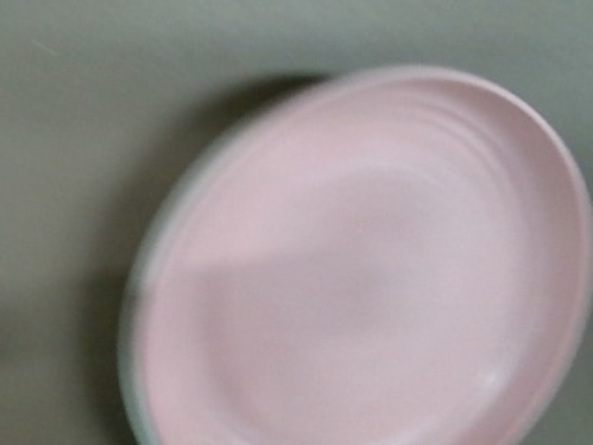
At what distance from the camera does pixel 592,238 appear? Reply in plain English.
Answer: That's 13.0 in.
At what distance from the camera does pixel 173,236 appear? Reply in plain English.
Answer: That's 9.6 in.
At what distance from the camera does pixel 202,84 appear? Reply in plain English.
Answer: That's 10.2 in.
At what distance from the camera does pixel 115,262 appear? Reply in plain English.
Answer: That's 10.3 in.
